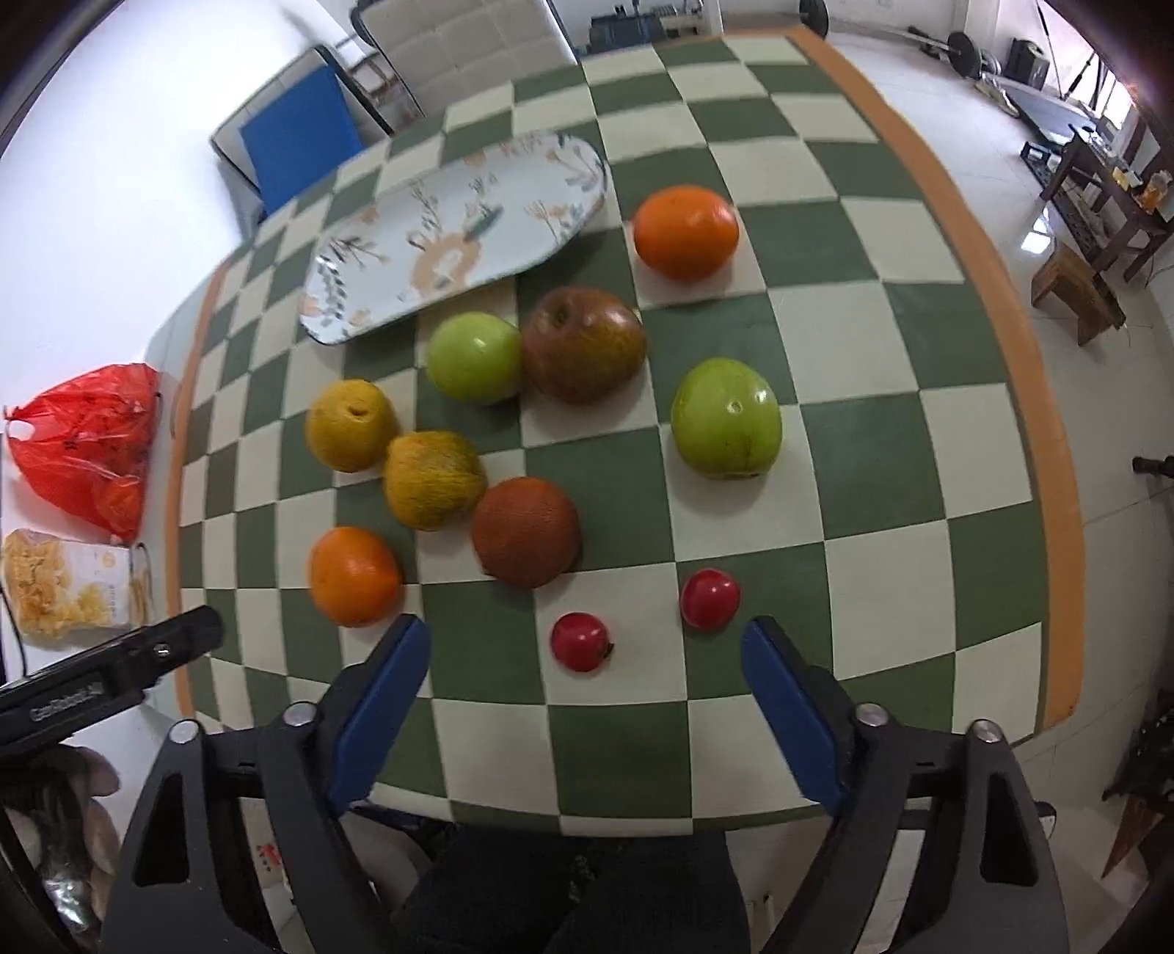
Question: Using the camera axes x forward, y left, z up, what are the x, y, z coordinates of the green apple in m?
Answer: (0.185, -0.061, 0.034)

